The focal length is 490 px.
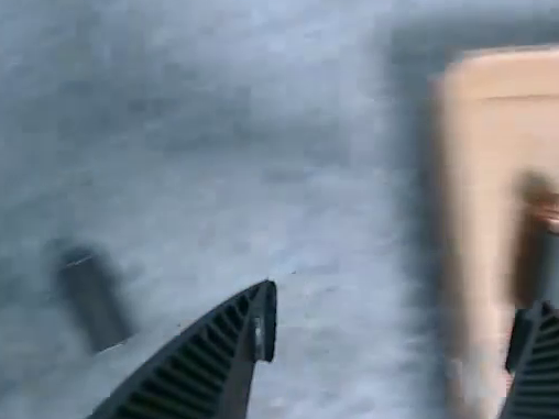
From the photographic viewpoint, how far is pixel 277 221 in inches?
7.64

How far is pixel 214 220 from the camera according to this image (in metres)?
0.20

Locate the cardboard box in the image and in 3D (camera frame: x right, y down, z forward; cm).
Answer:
[480, 216], at (7.9, 0.3, 19.0)

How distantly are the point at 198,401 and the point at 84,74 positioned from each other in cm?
15.3

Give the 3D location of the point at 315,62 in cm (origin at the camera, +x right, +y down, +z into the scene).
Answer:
(1.4, -5.8, 19.6)

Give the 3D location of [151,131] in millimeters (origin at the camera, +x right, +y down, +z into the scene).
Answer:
(-50, -30, 197)

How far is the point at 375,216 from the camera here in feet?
0.63

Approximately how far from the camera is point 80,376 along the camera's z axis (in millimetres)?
196

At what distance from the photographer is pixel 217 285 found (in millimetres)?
194

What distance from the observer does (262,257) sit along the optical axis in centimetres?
19.4

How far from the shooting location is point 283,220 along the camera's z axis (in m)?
0.19

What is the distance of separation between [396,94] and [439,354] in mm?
104

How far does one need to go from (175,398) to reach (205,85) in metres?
0.14

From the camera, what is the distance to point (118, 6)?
0.20 m

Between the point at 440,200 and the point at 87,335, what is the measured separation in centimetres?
14.6
